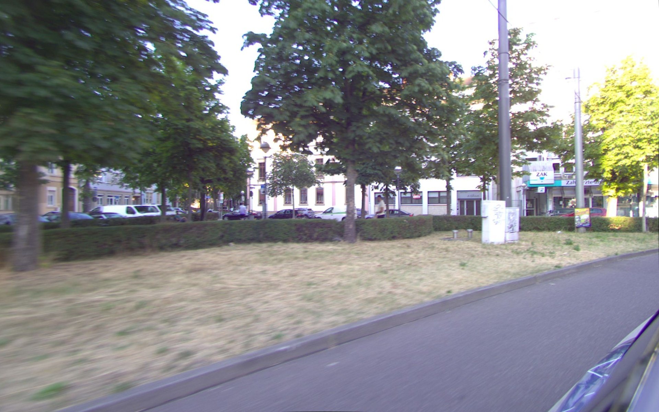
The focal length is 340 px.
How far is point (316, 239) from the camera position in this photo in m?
11.9

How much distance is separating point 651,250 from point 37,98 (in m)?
15.7

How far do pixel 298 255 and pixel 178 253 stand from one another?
3083 millimetres

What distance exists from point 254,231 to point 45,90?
284 inches

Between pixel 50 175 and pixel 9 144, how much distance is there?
4175 cm

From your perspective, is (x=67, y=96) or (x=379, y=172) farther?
(x=379, y=172)

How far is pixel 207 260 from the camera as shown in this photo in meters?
7.56

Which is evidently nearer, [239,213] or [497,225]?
[497,225]

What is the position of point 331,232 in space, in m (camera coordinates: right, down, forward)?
(0.21, 1.02, 11.95)

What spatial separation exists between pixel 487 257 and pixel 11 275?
971 centimetres

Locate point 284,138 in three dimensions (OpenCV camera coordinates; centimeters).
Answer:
(-142, -213, 1183)

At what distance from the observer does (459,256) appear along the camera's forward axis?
27.2 ft

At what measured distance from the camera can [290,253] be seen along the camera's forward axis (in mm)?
8524

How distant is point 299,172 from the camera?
31.1 meters

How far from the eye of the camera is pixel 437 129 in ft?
34.7

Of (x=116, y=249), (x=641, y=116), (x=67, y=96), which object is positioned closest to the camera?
(x=67, y=96)

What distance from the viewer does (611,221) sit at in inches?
674

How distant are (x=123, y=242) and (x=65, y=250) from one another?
130cm

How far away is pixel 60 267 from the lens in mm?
6536

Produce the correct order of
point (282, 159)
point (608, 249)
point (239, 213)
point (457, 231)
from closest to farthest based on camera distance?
point (608, 249) < point (457, 231) < point (239, 213) < point (282, 159)

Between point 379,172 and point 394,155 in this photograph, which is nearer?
point 394,155

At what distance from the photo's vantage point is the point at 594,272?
731 cm

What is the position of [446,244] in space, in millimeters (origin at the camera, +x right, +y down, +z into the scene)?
(3594, 1207, 10132)
